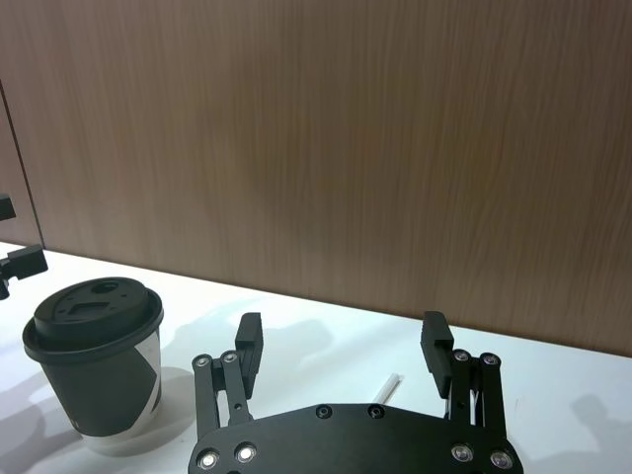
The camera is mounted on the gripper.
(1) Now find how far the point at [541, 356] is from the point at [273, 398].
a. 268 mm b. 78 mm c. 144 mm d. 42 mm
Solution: a
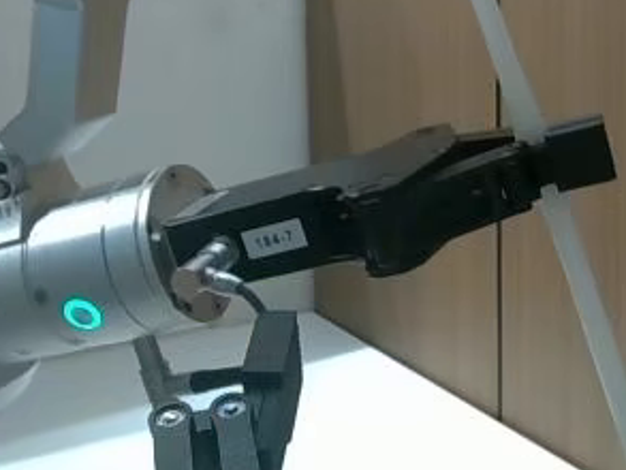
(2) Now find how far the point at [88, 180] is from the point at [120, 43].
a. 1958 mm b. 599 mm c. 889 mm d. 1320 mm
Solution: b
